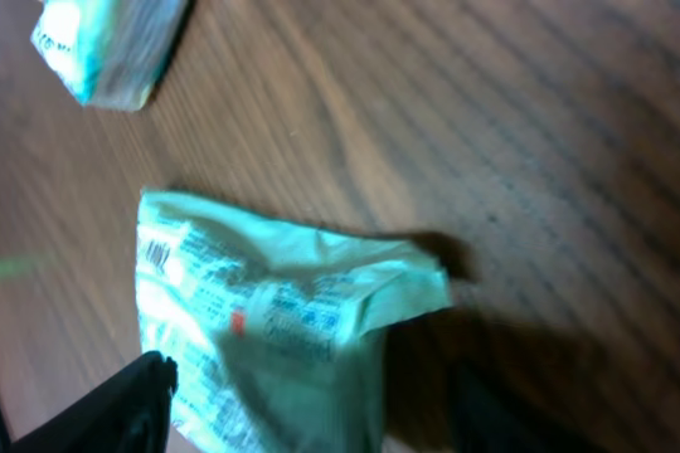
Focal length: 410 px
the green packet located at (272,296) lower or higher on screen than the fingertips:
higher
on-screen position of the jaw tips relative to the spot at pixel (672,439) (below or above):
above
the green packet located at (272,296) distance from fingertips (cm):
2
